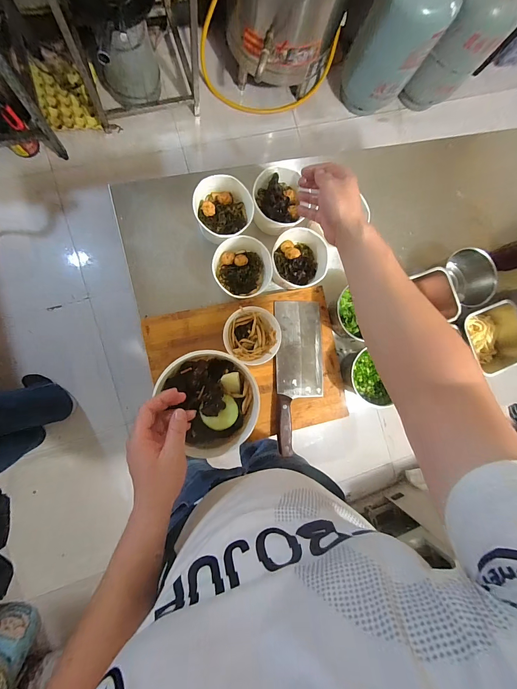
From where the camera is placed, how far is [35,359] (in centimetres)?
132.0

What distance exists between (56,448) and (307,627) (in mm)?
1496

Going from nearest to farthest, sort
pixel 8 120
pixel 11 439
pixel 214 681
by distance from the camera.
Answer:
pixel 214 681 → pixel 11 439 → pixel 8 120

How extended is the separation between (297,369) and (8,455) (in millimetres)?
1075

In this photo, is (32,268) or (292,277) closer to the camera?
(292,277)

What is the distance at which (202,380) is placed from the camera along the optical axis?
1.666 ft

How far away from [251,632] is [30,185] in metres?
1.73

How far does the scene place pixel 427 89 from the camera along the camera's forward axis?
1.49 m

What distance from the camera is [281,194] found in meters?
0.63

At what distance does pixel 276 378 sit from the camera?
0.65 metres

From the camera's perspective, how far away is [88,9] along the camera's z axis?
1.19 m

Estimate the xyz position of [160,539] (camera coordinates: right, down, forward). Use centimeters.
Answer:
(-11.9, 23.4, 35.5)

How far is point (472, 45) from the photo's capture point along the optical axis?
4.062ft

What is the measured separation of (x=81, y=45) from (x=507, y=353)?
6.396 feet

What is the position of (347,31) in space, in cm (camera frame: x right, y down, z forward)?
(38.4, -136.9, 131.2)

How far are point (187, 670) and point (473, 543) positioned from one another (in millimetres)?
220

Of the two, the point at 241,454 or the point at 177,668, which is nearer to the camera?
the point at 177,668

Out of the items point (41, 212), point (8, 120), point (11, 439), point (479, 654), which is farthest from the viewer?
point (41, 212)

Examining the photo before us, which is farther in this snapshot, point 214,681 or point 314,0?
point 314,0

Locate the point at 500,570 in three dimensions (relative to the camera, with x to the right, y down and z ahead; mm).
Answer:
(155, 145, 195)

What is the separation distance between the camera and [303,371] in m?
0.66

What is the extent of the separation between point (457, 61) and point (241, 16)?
3.075 feet

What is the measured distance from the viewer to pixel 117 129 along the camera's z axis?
1370 millimetres
